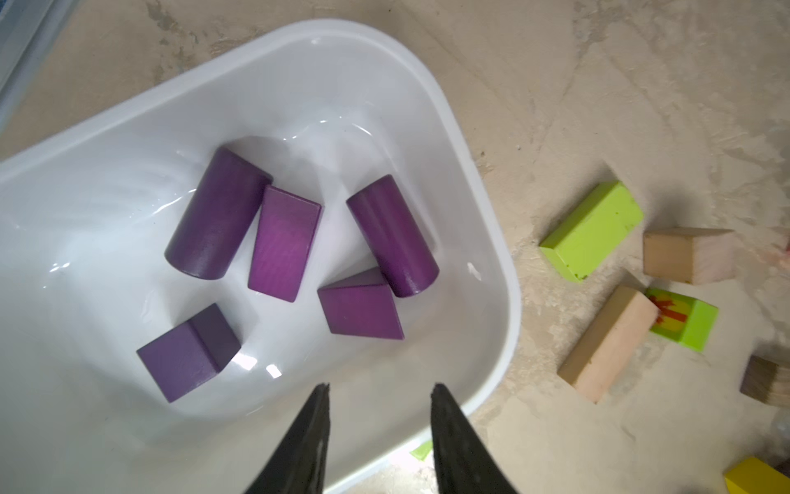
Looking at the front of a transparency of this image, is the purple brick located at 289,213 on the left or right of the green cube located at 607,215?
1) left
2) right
1
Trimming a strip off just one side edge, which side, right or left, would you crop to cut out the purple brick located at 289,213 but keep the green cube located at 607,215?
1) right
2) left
2
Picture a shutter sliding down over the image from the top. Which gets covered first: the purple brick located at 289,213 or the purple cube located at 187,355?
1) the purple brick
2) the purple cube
1
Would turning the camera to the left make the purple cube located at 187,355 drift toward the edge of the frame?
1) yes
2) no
2
